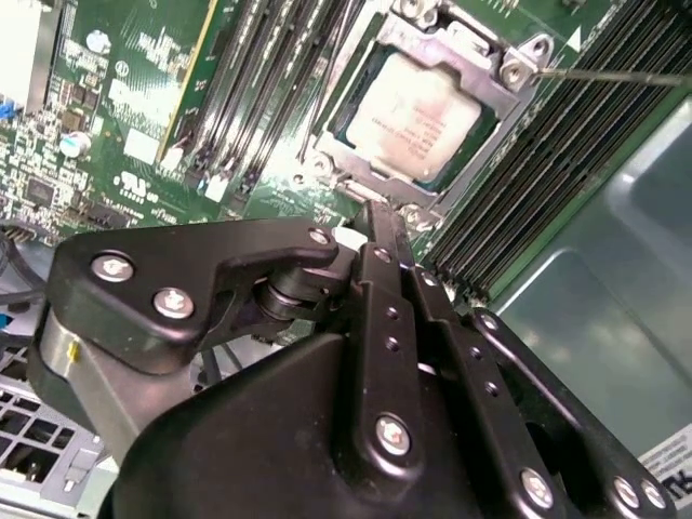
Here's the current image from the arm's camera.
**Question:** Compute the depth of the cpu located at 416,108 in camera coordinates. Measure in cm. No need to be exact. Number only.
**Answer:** 17

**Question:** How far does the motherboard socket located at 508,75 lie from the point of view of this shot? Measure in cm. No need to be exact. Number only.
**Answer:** 16

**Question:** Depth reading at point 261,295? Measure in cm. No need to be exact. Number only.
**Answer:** 11

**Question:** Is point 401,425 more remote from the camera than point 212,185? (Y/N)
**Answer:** N

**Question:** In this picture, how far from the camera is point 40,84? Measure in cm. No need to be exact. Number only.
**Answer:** 17

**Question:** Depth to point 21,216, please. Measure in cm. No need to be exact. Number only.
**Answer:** 21

